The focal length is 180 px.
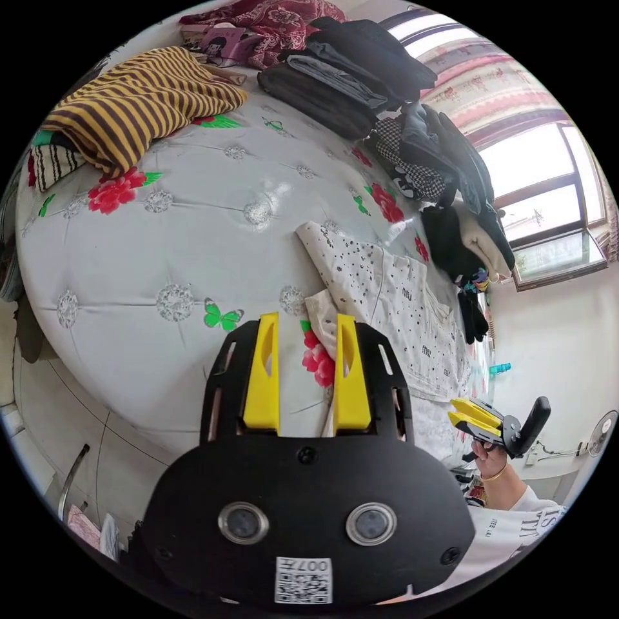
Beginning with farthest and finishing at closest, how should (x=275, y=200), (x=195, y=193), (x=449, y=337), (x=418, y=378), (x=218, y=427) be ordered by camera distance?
(x=449, y=337) > (x=418, y=378) > (x=275, y=200) > (x=195, y=193) > (x=218, y=427)

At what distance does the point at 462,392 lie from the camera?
513 millimetres

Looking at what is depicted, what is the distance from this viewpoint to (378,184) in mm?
386

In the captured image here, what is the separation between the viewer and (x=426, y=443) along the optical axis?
31.5 cm

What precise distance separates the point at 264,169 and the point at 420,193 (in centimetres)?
49.9

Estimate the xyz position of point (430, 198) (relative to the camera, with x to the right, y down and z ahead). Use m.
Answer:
(0.370, -0.360, 0.421)

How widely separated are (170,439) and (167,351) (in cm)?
7.9

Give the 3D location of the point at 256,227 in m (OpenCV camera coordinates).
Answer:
(-0.061, -0.098, 0.186)

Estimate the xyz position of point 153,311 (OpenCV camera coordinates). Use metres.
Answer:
(-0.130, -0.003, 0.116)

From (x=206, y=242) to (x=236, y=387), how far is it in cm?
14.8

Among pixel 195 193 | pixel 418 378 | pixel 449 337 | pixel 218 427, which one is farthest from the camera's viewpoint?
pixel 449 337

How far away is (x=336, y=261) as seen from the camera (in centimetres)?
20.5

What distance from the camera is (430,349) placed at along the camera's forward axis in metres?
0.356

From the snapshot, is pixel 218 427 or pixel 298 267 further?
pixel 298 267

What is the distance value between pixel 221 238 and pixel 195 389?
5.66 inches

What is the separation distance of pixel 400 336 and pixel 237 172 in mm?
348

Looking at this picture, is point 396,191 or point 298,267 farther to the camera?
point 396,191

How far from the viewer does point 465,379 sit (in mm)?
554

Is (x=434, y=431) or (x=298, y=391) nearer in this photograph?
(x=298, y=391)

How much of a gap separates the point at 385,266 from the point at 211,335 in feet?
0.904

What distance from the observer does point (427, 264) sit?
1.460 feet

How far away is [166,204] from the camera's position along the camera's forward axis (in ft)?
0.426

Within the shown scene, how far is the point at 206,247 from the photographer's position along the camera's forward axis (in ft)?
0.497
